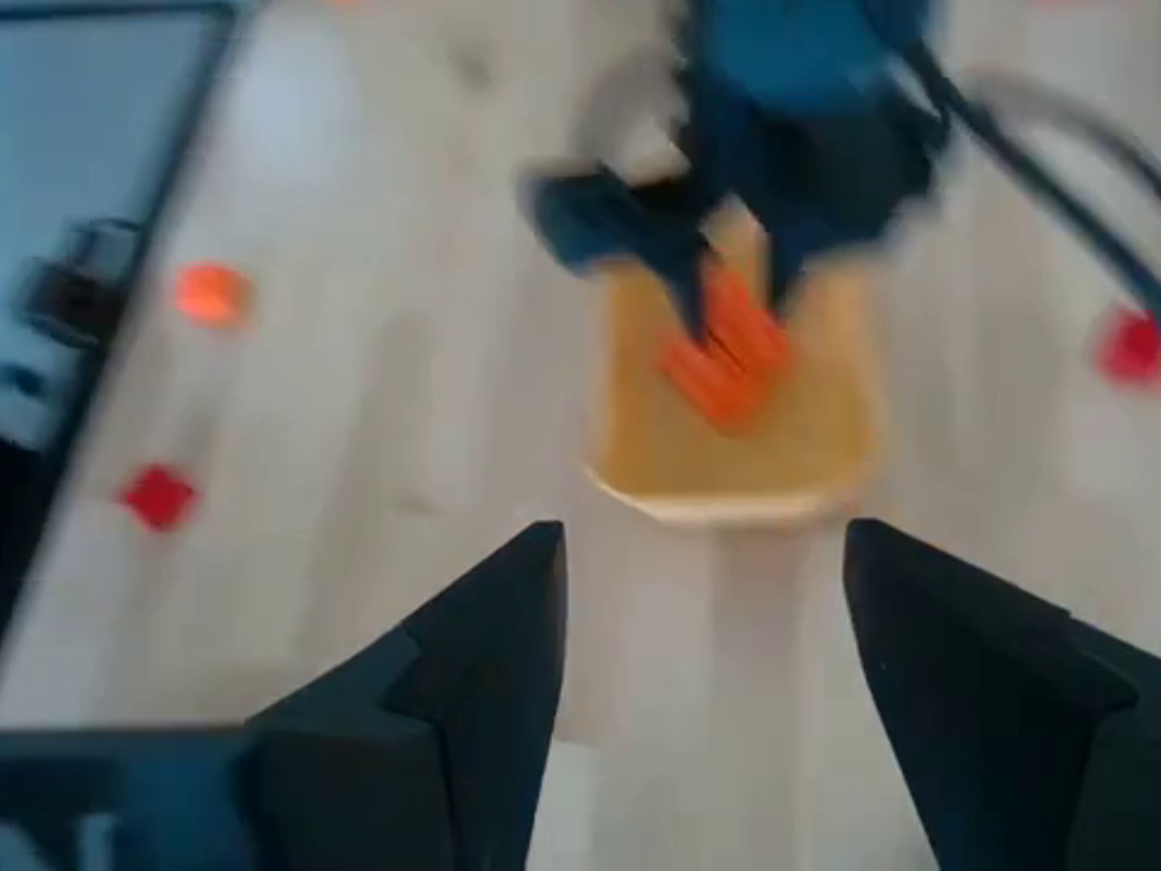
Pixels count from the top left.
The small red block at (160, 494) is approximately 4cm in width.
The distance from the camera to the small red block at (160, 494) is 49cm.
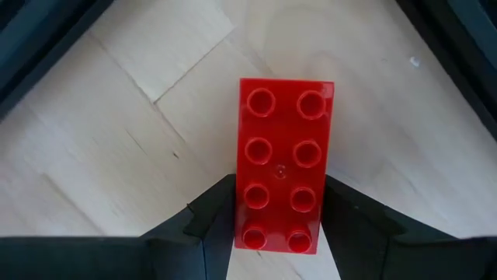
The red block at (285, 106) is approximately 3cm in width.
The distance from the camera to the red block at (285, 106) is 8cm.
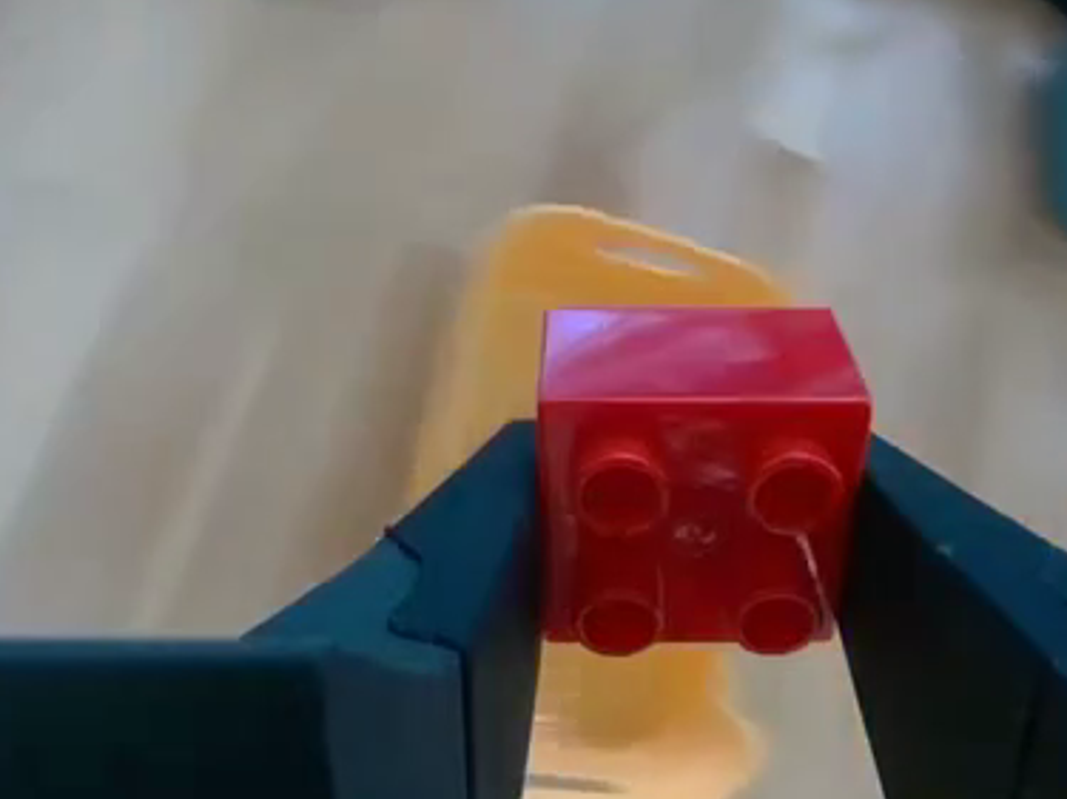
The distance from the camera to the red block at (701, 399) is 9cm.
